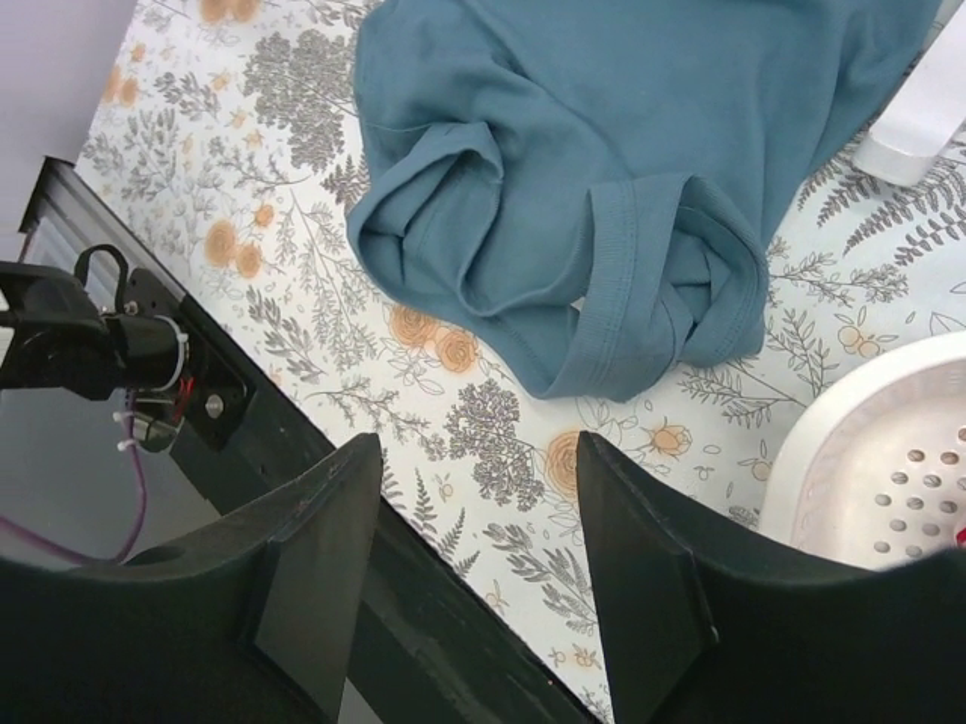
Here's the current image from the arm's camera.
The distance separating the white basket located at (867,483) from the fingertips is 218 mm.
